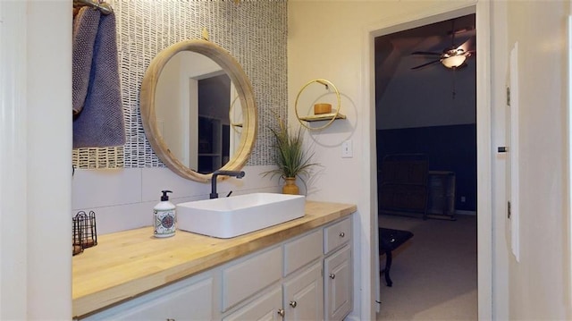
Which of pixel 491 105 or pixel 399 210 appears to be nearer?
pixel 491 105

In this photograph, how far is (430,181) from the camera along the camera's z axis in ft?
21.1

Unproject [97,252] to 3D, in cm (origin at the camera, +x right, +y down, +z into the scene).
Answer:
(-64, 31, 106)

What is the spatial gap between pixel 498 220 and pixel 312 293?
1.10 m

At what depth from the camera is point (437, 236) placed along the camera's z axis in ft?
15.4

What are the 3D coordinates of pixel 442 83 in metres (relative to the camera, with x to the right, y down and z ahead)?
(3.07, -1.50, 6.12)

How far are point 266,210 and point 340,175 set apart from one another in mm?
942

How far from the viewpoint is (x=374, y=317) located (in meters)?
2.19

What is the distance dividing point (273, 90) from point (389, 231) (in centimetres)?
184

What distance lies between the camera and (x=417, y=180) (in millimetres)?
6320

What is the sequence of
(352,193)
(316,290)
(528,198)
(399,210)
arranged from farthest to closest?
1. (399,210)
2. (352,193)
3. (316,290)
4. (528,198)

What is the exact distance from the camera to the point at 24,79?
0.49m

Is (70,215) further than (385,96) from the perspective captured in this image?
No

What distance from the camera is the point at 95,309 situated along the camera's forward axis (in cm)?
75

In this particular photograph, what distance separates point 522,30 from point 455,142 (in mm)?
6134

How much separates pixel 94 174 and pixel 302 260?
1.02m

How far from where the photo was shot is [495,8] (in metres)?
1.73

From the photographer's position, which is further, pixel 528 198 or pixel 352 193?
pixel 352 193

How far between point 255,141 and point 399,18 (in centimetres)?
123

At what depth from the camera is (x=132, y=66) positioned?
1.45 metres

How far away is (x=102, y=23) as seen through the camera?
3.40ft

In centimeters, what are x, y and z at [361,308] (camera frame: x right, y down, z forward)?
(51, 100, 212)

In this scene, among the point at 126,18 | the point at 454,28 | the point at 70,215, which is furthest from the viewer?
the point at 454,28
